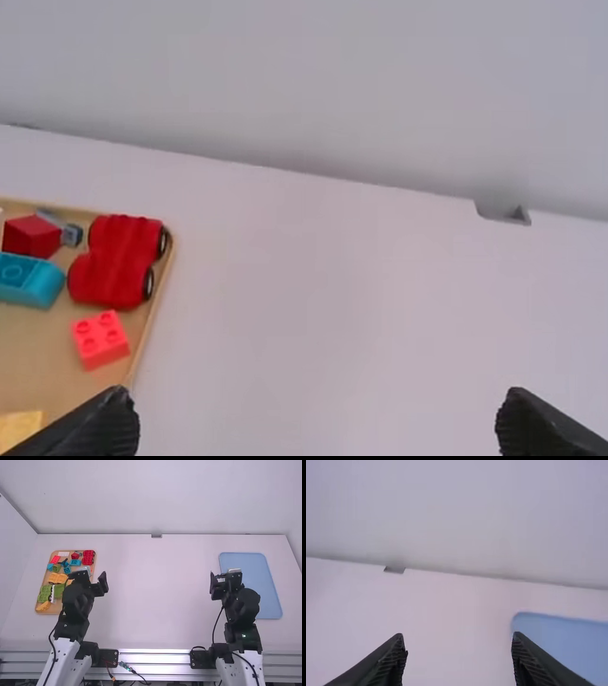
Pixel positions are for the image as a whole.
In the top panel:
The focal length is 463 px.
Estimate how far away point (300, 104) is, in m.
0.51
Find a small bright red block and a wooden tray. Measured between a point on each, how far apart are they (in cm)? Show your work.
Small bright red block: pixel (103, 337), depth ≈ 33.3 cm
Wooden tray: pixel (32, 366), depth ≈ 32.9 cm
Gap in the image plane ≈ 5.4 cm
Depth gap = 33.3 − 32.9 = 0.4 cm
Straight-line distance = √(gap in the image plane² + depth gap²) = √(5.4² + 0.4²) = 5.4 cm
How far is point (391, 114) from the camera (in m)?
0.51
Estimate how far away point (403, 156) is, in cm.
54.7
